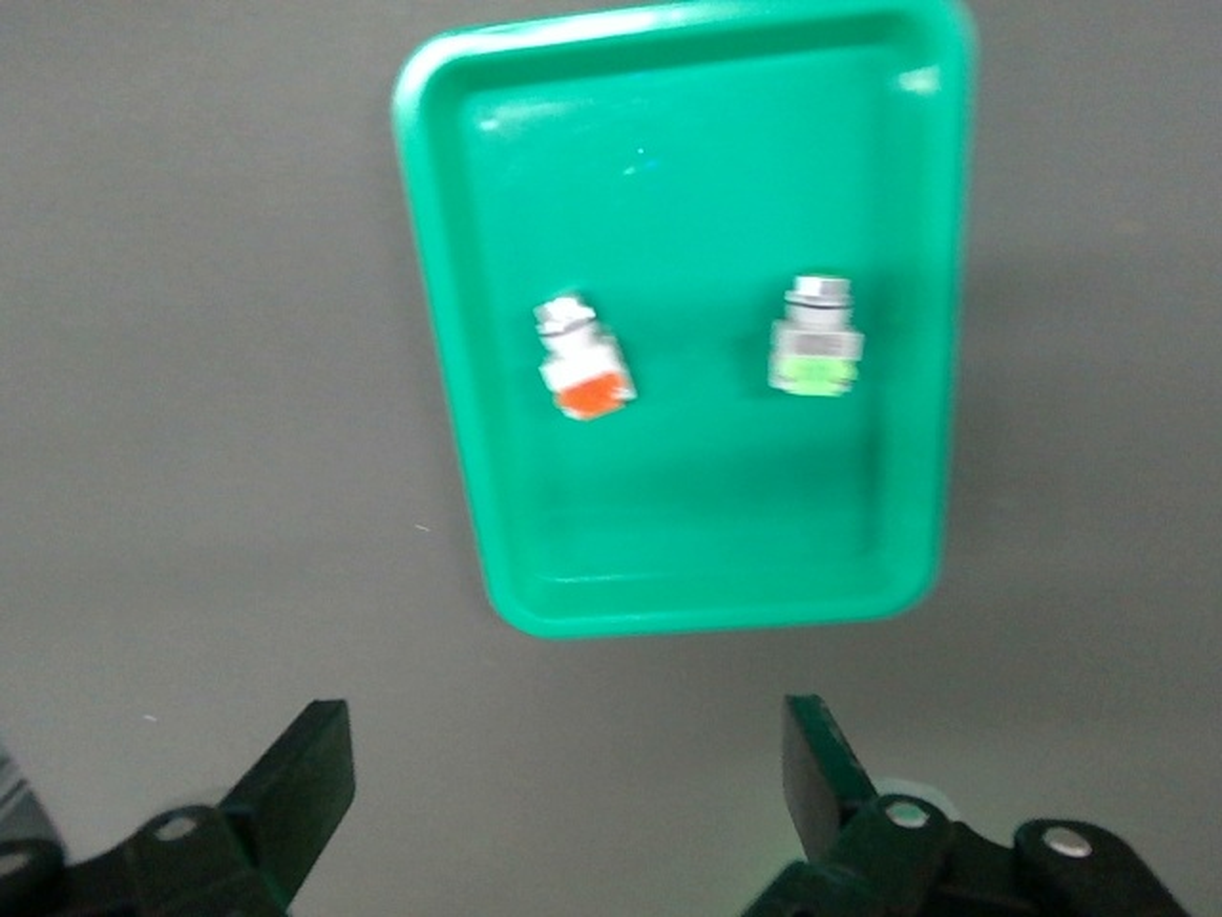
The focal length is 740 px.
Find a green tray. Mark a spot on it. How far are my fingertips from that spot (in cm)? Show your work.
Where the fingertips would meet: pixel (570, 746), depth ~ 16.4 cm
Green tray: pixel (667, 574), depth ~ 47.1 cm
Forward = object depth - fingertip depth = 47.1 - 16.4 = 30.7 cm
Right of the fingertips ~ 4.2 cm
Down from the fingertips ~ 0.6 cm
Total distance = sqrt(forward**2 + right**2 + down**2) = sqrt(30.7**2 + 4.2**2 + 0.6**2) = 31.0 cm
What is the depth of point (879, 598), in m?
0.44
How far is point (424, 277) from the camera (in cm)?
38.0
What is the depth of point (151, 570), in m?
0.49
